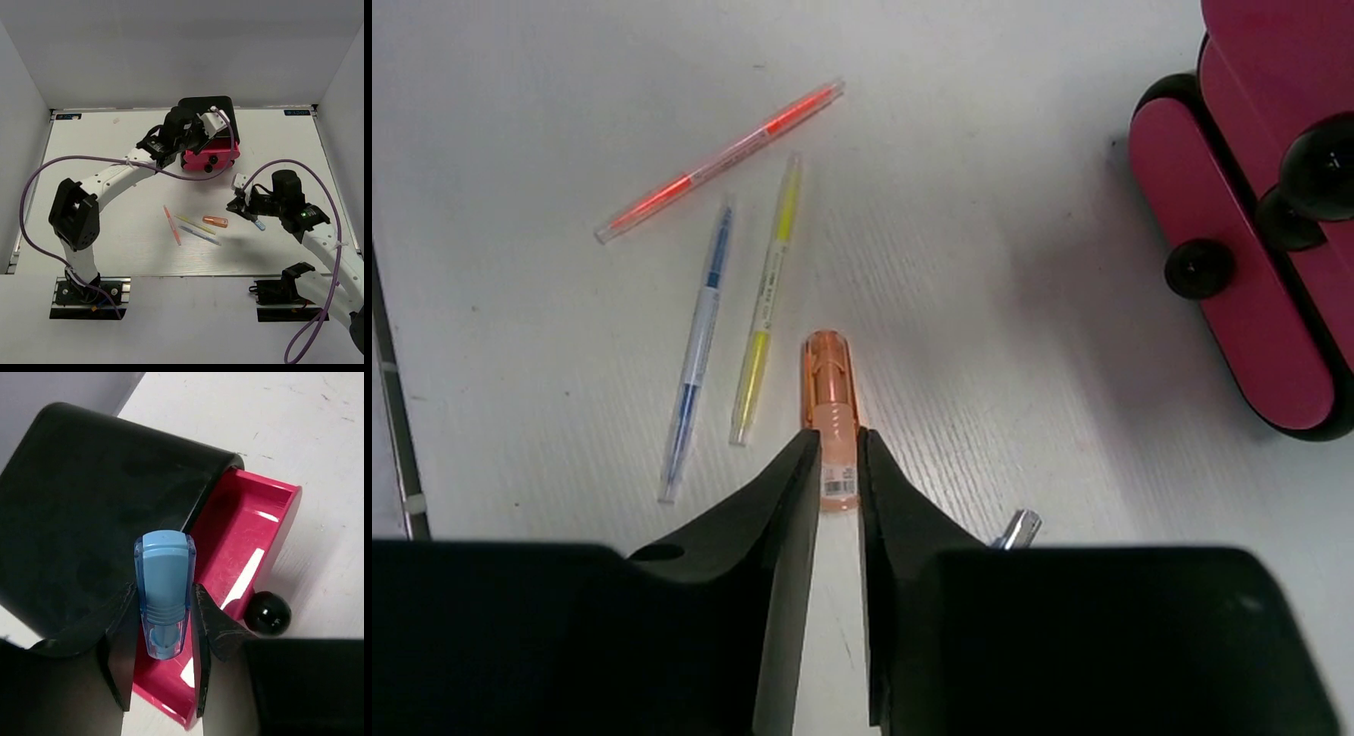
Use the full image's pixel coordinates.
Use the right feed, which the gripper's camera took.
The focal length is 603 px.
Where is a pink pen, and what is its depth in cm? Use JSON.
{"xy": [717, 161], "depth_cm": 30.5}
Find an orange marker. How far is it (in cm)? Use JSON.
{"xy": [828, 375], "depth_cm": 28.5}
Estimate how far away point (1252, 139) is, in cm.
23.7
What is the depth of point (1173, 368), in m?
0.320
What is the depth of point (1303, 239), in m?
0.212
